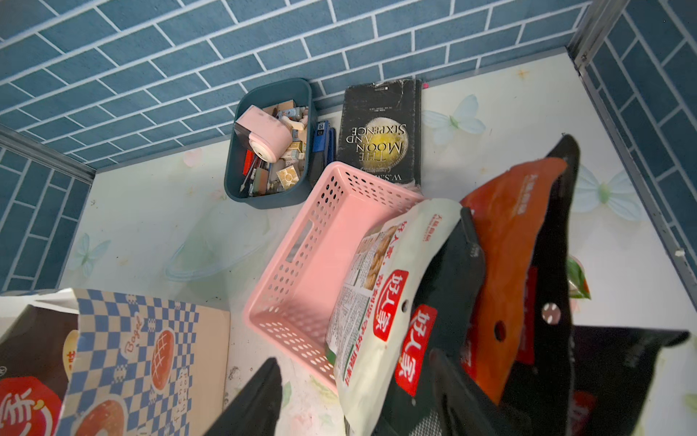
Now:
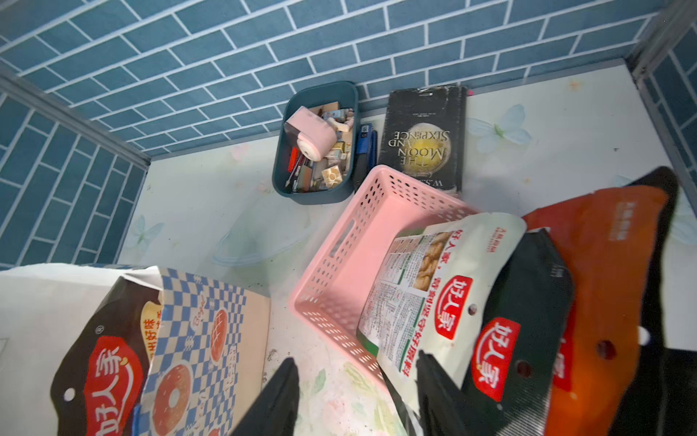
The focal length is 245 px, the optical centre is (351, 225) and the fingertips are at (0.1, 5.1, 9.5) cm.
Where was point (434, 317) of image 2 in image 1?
[373, 317]
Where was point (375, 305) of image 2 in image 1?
[336, 310]
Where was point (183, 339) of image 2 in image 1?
[111, 370]
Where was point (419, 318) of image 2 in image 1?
[363, 320]
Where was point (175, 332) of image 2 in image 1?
[98, 364]
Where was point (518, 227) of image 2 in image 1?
[453, 212]
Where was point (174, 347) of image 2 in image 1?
[97, 381]
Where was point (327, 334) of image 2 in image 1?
[285, 345]
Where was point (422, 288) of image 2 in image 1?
[369, 287]
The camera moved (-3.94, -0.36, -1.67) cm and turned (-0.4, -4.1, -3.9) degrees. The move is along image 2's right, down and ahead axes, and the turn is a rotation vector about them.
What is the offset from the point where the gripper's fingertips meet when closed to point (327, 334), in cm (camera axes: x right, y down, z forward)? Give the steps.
Same point in image 1: (285, 345)
Lens distortion: small
Corrected for the turn = (285, 345) rotated by (0.4, 4.1, 3.9) degrees = (296, 337)
Shift in x = 296 - 327 = -31 px
Pixels from centre = 296 - 351 = -55 px
Depth = (focal length * move right - pixels from centre * move ahead) / shift = (245 * (-3.94) - (-55) * (-1.67)) / (-31) = (-965.3 - 91.85) / (-31) = -1057.15 / (-31) = 34.1 cm
Right of the camera ~ -3.4 cm
Down from the camera ~ 14.1 cm
Offset = (right, down, depth) - fingertips = (-3.4, 14.1, 34.1) - (0.1, 5.1, 9.5) = (-3.5, 9.0, 24.6) cm
If I closed now, would that point be between the fingertips? no
